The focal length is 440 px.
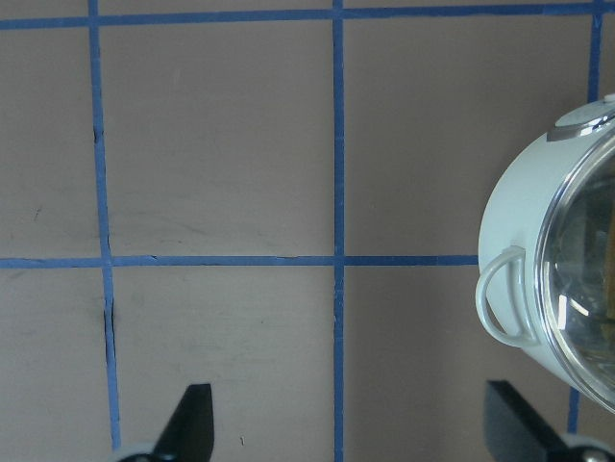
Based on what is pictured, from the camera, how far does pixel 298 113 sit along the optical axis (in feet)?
1.425

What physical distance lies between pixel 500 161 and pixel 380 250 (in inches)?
5.68

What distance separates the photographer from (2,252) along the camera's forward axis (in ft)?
1.521

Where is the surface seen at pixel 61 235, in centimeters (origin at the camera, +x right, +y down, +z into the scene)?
(-25.8, 0.5, 45.8)

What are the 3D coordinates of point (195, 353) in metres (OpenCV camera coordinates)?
(-0.122, 0.129, 0.465)

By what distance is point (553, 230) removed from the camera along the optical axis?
30.3cm

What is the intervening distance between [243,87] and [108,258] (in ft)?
0.732

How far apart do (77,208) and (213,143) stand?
0.514 ft

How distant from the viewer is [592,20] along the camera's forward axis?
41.3cm

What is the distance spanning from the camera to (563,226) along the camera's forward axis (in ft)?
1.006

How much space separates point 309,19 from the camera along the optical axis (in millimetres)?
425

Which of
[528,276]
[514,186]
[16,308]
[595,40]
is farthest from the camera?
[16,308]

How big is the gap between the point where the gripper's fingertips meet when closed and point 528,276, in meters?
0.207

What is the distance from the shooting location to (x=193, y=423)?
12.4 cm

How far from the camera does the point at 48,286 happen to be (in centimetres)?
46.5

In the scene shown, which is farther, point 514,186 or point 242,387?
point 242,387

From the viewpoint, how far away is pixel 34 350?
1.555ft

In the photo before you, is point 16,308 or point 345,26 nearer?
point 345,26

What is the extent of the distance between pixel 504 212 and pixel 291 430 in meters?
0.307

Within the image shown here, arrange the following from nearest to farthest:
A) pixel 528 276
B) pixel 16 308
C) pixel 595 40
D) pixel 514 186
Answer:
pixel 528 276
pixel 514 186
pixel 595 40
pixel 16 308

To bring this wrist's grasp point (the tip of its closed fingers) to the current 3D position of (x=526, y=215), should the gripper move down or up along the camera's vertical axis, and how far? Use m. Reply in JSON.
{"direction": "up", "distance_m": 0.070}

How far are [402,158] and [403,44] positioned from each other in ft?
0.351

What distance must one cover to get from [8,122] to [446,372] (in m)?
0.513

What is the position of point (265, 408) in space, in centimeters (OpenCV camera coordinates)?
(-4.8, 18.8, 46.8)

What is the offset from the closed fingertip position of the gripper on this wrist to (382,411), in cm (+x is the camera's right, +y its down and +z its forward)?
(6.2, 13.0, 30.2)

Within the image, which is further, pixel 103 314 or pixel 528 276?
pixel 103 314

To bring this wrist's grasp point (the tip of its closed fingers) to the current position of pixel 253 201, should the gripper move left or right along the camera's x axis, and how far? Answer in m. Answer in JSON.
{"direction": "left", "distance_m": 0.070}
